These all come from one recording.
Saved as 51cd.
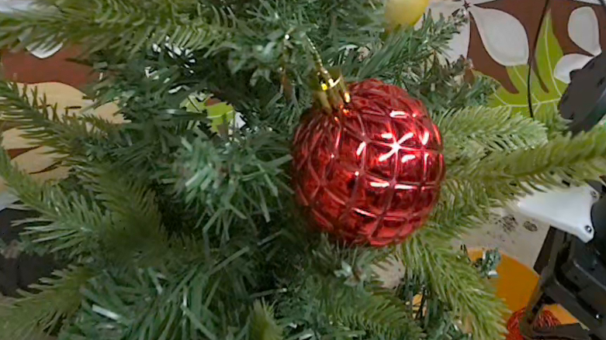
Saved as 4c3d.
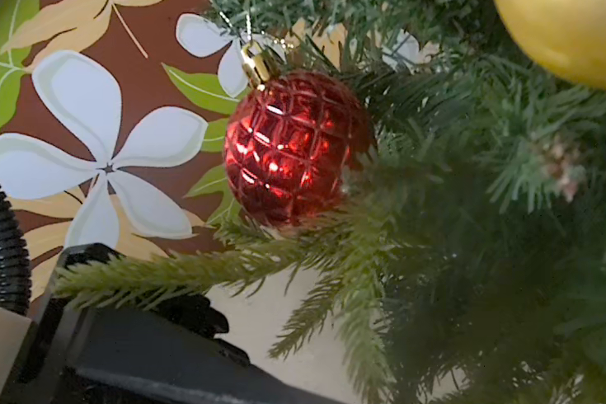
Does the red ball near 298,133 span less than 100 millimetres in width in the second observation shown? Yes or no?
yes
